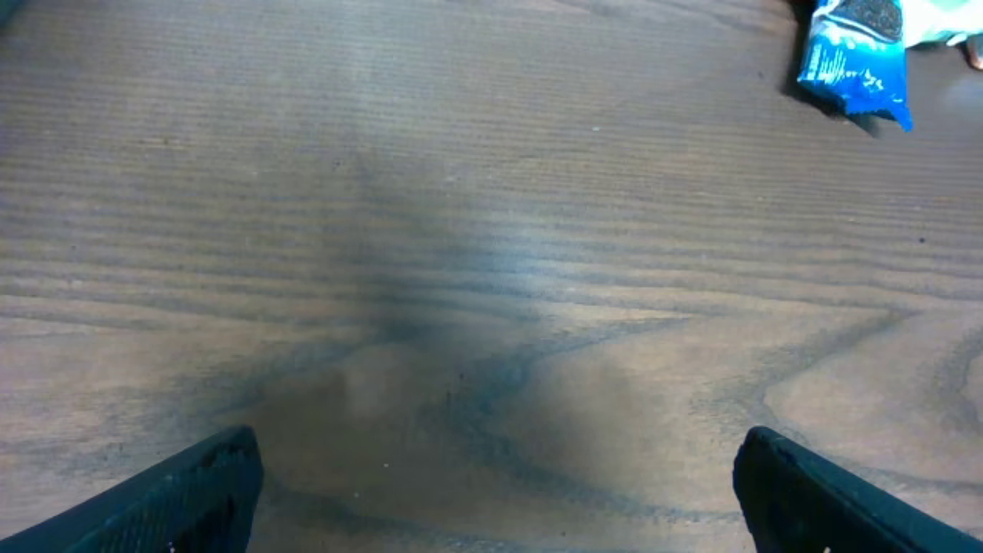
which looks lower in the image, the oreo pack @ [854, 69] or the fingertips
The fingertips.
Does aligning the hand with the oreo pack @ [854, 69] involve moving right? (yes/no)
Yes.
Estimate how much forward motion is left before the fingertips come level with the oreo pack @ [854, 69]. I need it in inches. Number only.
8.6
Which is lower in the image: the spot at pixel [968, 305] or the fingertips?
The fingertips.
